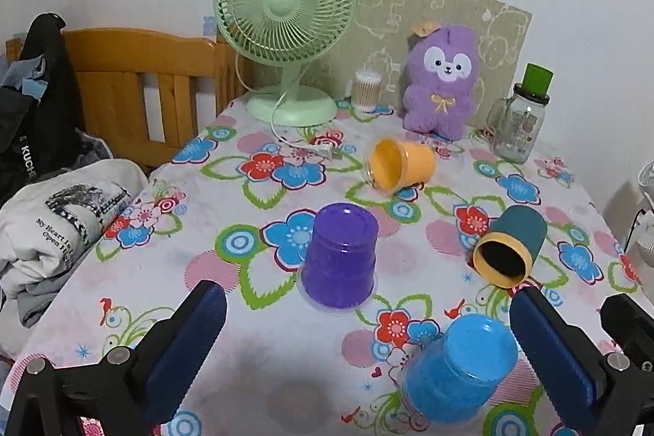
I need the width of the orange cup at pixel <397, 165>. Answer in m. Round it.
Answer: Roughly 0.10 meters
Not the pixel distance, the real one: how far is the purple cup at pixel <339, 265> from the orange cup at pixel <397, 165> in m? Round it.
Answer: Roughly 0.22 meters
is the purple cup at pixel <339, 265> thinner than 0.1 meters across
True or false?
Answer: True
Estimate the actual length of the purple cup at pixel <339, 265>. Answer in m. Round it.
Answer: Roughly 0.09 meters
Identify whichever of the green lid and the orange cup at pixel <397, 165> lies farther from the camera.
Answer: The green lid
